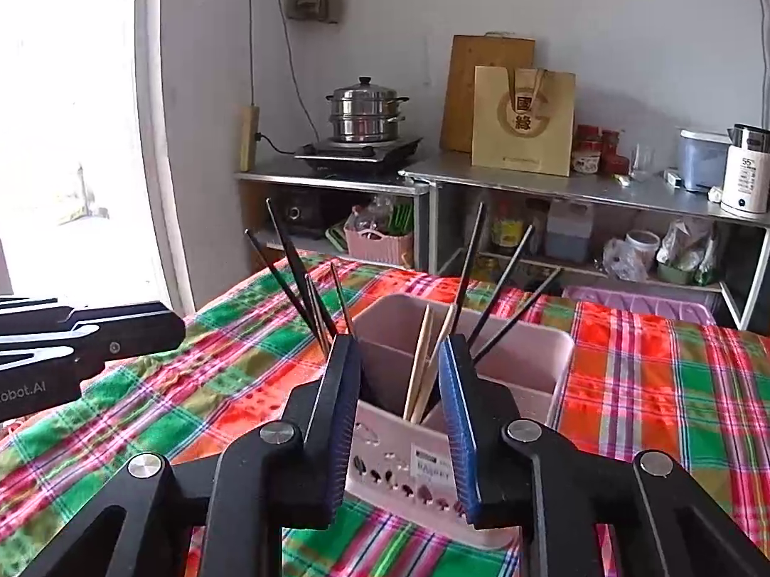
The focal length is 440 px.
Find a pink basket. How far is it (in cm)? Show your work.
Position in the image: (369, 247)
Edge pixels: (347, 245), (413, 251)
Apparent size = √((413 − 347)² + (251 − 245)²) = 66 px
Actual size ≈ 22.2 cm
Depth = focal length × actual size / apparent size = 440 × 22.2 / 66 = 148.0 cm
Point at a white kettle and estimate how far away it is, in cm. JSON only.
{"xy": [748, 183], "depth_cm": 86.2}
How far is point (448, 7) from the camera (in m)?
1.496
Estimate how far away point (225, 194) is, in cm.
150.3
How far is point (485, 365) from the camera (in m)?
0.316
